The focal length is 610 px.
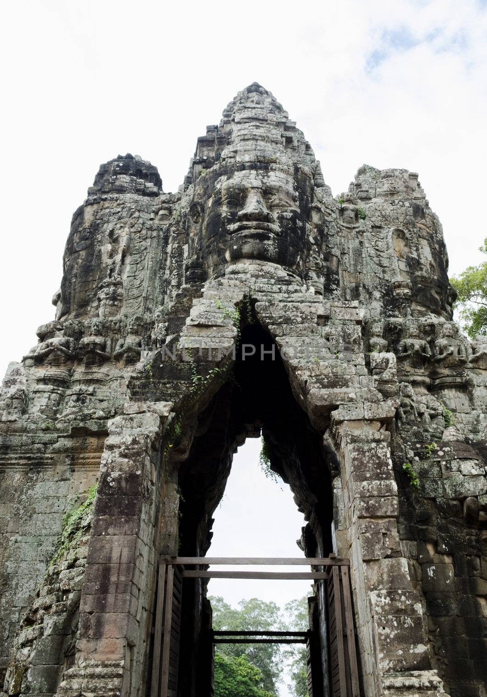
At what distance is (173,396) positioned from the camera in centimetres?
804

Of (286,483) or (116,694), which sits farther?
(286,483)

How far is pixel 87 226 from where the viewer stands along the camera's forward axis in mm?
14532

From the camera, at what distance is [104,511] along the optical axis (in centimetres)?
697

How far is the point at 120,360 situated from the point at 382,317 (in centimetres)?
537

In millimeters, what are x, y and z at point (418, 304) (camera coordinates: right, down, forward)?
(3754, -953, 13078)

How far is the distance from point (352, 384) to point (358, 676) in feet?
11.3

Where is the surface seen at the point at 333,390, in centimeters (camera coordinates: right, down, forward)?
(117, 55, 796)

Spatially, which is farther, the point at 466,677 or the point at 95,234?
the point at 95,234

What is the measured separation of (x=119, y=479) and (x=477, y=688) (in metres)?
4.88

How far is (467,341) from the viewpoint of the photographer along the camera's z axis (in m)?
12.0

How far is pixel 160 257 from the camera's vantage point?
45.4 feet

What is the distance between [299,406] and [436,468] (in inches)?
106

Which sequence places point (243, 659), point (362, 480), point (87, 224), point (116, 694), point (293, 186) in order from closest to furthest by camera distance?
point (116, 694)
point (362, 480)
point (293, 186)
point (87, 224)
point (243, 659)

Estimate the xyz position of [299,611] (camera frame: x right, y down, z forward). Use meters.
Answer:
(4.50, 21.07, 48.69)

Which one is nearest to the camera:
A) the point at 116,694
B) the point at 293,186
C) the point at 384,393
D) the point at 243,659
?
the point at 116,694

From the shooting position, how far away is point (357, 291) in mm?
13129

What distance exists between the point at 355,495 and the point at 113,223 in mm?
9628

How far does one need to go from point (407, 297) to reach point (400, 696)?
28.1ft

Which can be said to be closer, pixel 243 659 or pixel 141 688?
pixel 141 688

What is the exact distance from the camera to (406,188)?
1470 cm

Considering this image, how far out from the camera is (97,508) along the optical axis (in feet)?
22.9

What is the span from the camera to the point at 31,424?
10796 millimetres
